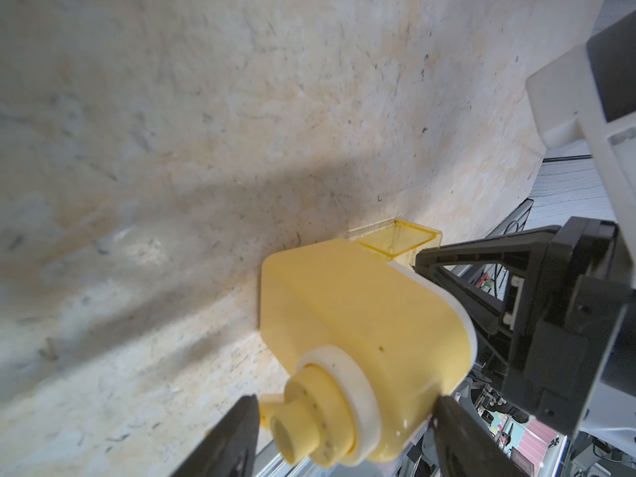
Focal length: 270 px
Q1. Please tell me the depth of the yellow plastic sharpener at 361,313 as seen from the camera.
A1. approximately 9.0 centimetres

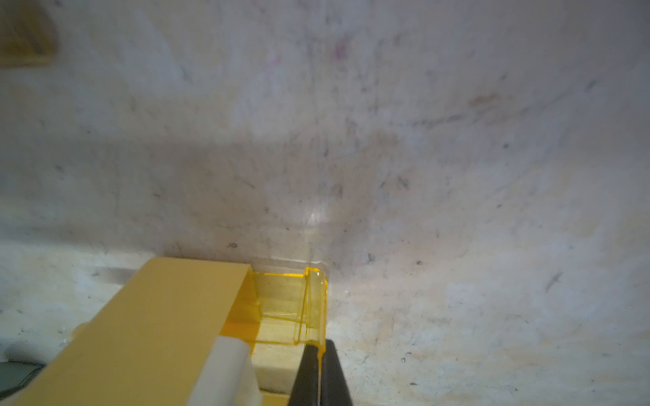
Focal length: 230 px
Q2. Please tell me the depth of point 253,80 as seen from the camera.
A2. approximately 6.5 centimetres

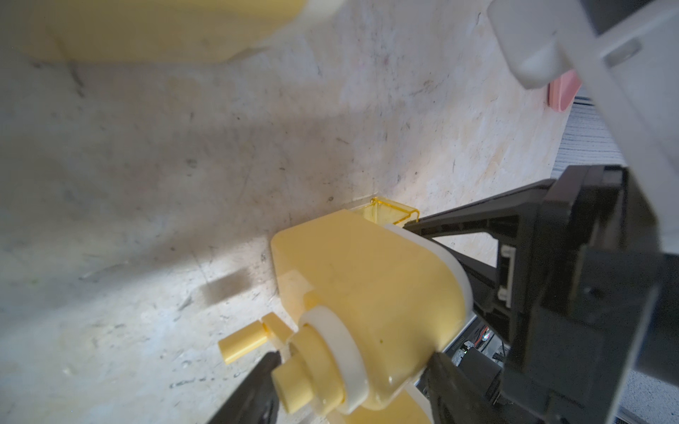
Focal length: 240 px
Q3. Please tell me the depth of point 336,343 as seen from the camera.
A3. approximately 7.1 centimetres

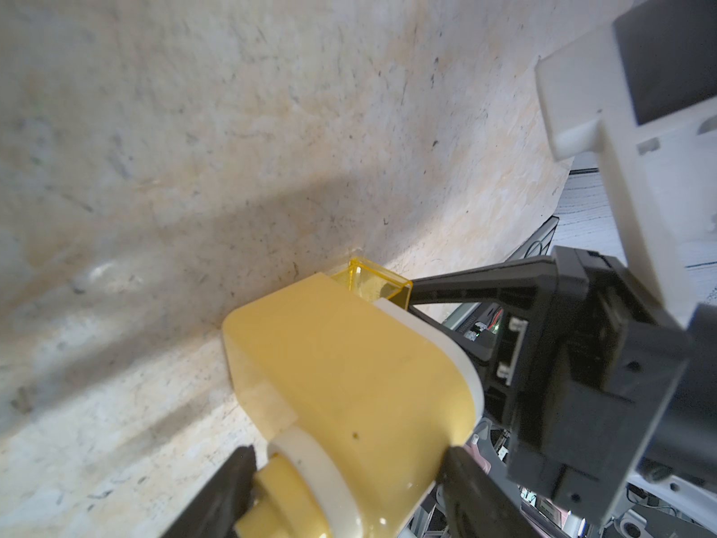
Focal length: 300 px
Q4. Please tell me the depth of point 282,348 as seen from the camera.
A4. approximately 9.3 centimetres

